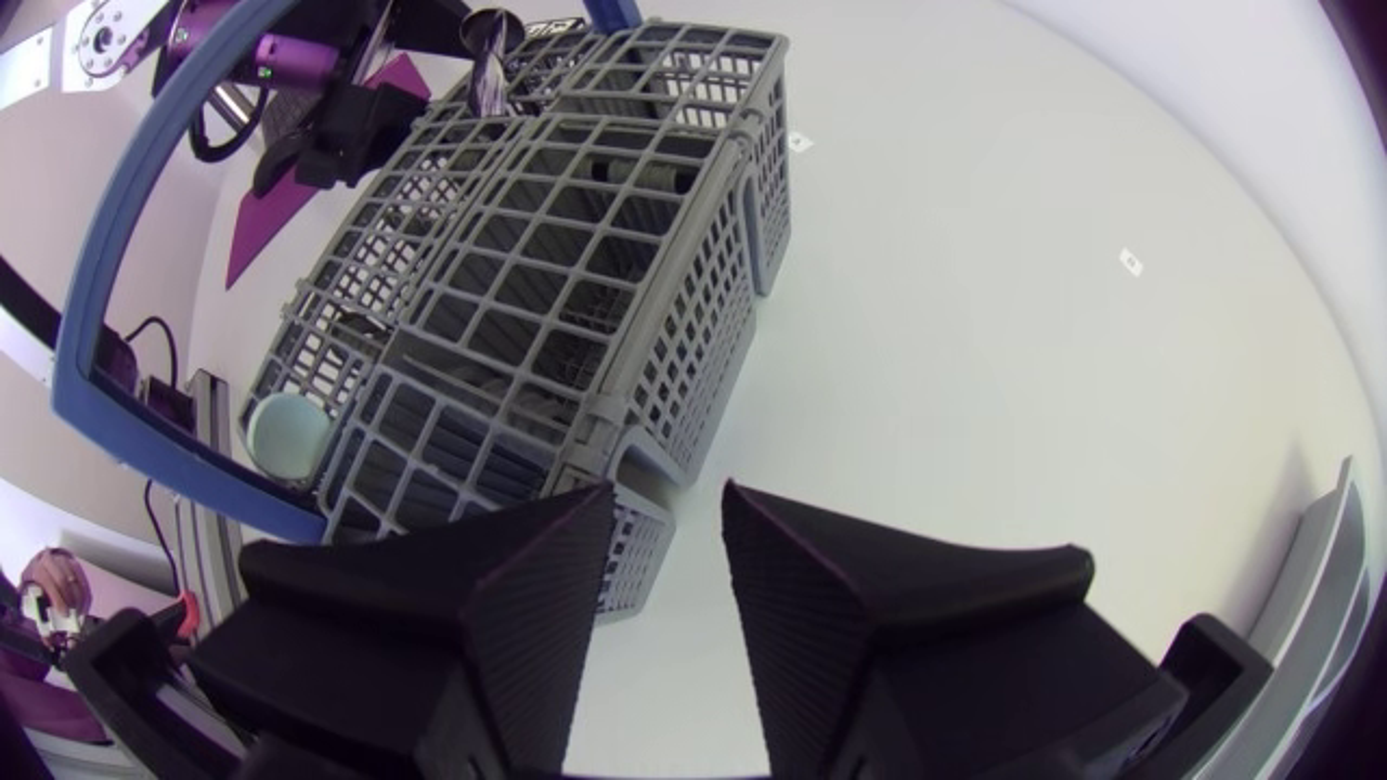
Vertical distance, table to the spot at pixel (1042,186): 0.000m
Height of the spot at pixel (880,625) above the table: 0.163m
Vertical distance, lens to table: 0.212m
